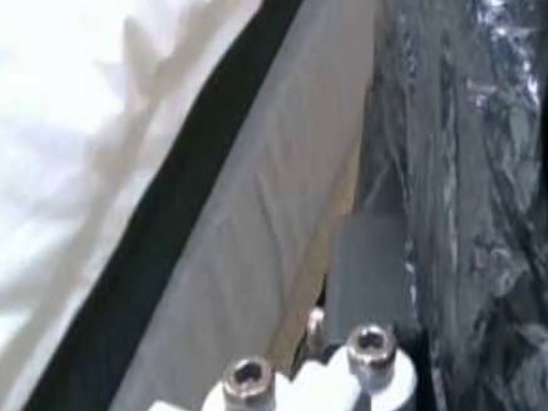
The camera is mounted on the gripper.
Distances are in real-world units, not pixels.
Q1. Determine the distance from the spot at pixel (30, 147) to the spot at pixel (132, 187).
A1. 3.8 in

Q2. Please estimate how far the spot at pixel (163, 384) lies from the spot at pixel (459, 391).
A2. 17.5 in

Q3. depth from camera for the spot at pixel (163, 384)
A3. 20.1 in

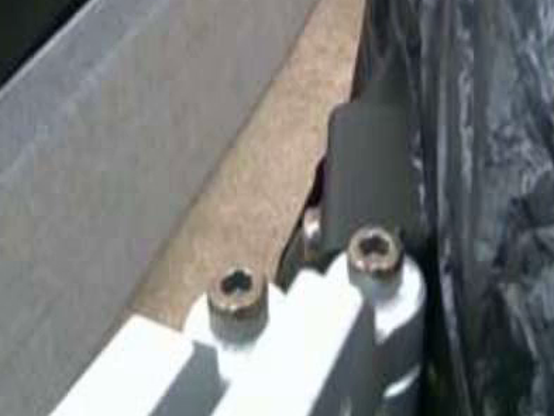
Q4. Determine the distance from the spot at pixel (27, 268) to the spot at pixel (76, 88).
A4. 3.7 in

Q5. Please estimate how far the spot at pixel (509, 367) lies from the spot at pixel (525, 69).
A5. 1.2 in

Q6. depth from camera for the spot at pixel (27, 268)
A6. 19.0 in

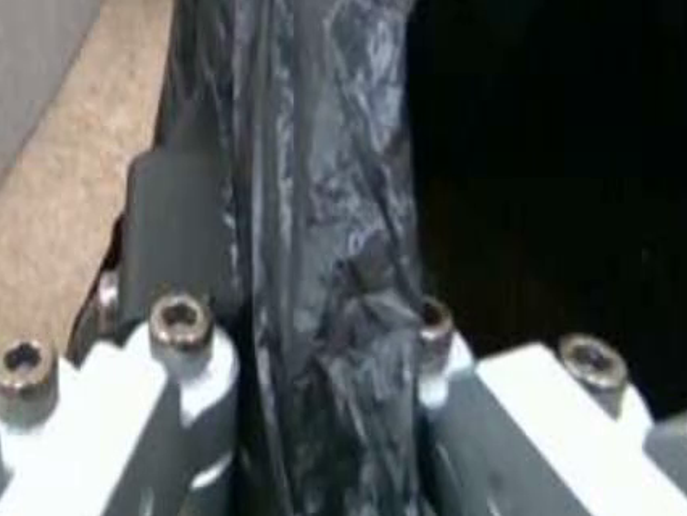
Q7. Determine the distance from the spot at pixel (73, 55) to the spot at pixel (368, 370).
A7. 28.0 in

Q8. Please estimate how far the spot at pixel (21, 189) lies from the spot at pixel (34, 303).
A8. 4.0 in

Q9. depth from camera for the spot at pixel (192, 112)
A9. 4.6 in

